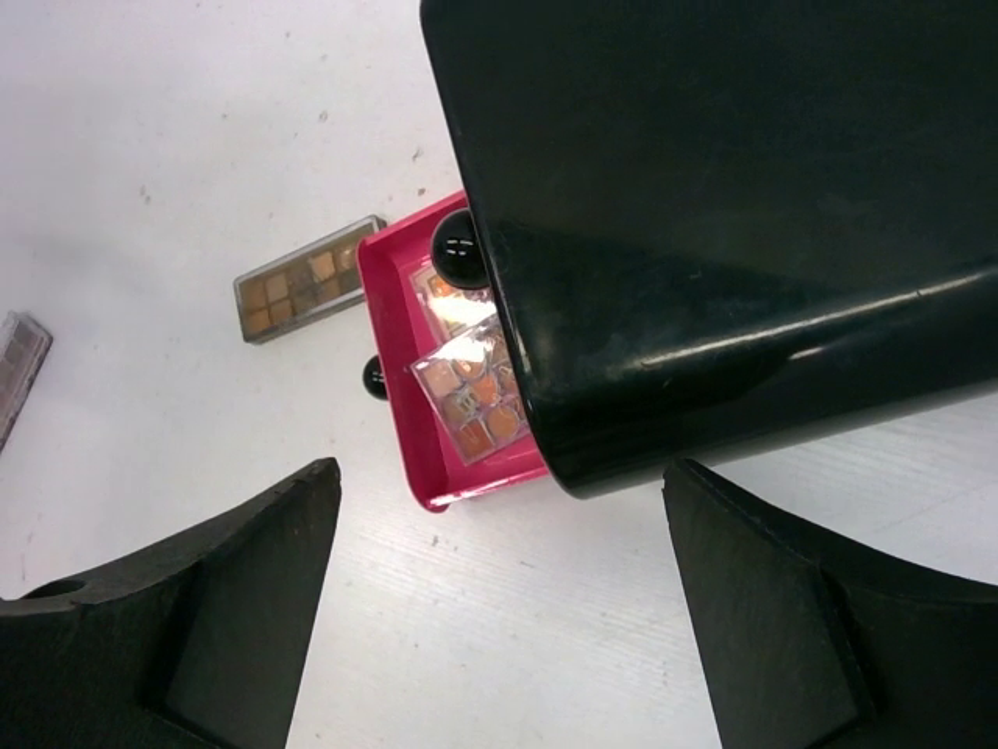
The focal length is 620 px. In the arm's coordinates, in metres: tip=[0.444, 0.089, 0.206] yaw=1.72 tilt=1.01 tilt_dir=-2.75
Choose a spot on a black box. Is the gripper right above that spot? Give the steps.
Black box: at (733, 205)
Where the gripper would land: (546, 471)
Gap right in the picture: about 0.058 m
Gap up in the picture: about 0.072 m
Picture right, in the arm's axes = (cos(yaw), sin(yaw)) = (cos(1.72), sin(1.72)) = (-0.149, 0.989)
Picture up, in the arm's axes = (-sin(yaw), cos(yaw)) = (-0.989, -0.149)
Move = gap right * picture right + gap up * picture up = 0.058 * (-0.149, 0.989) + 0.072 * (-0.989, -0.149) = (-0.080, 0.047) m
New position = tip + move = (0.444, 0.089) + (-0.080, 0.047) = (0.364, 0.136) m
Length of the move = sqrt((-0.080)^2 + 0.047^2) = 0.093 m
Lined up (within 0.02 m)? 0.093 >= 0.02, so no
